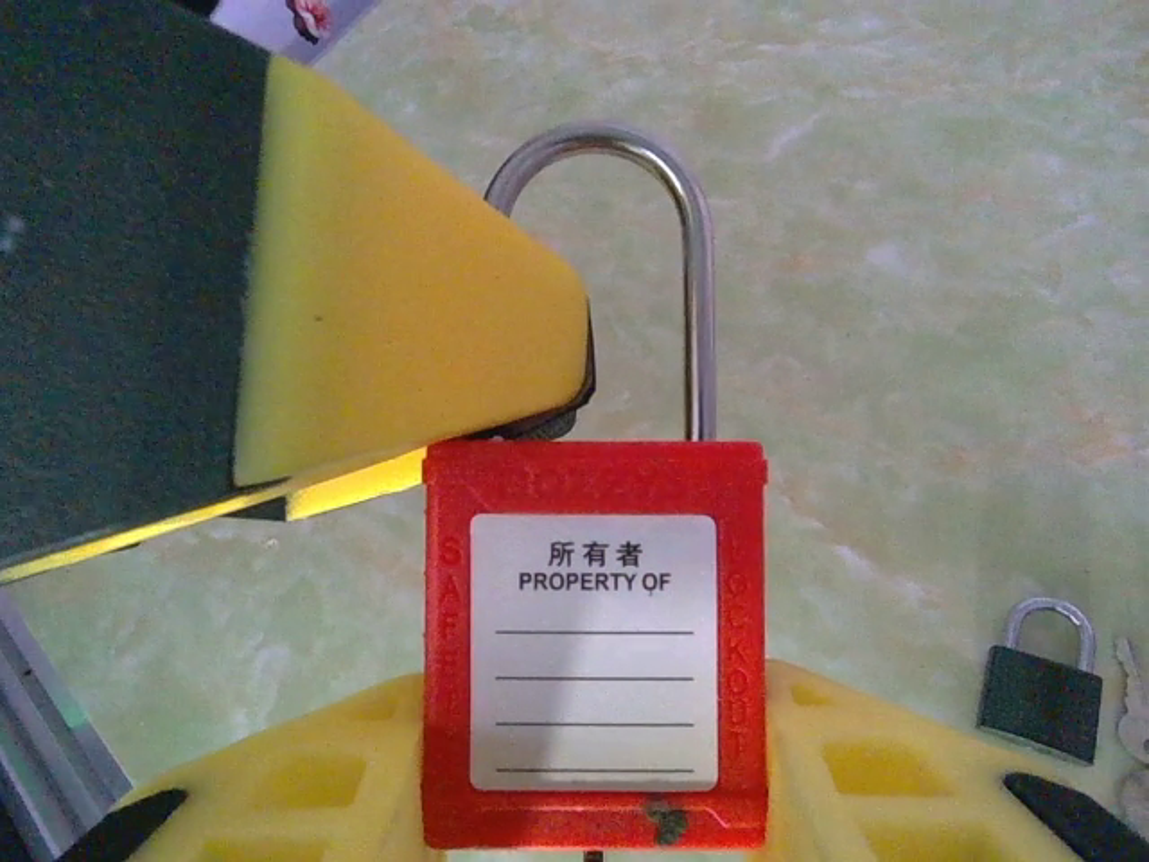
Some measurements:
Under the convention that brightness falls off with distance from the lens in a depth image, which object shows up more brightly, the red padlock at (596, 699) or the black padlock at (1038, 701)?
the red padlock
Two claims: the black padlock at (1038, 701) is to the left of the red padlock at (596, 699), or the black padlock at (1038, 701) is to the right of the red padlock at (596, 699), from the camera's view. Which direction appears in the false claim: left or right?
left
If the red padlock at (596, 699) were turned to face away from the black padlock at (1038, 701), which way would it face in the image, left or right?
left
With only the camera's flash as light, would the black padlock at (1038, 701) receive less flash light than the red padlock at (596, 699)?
yes
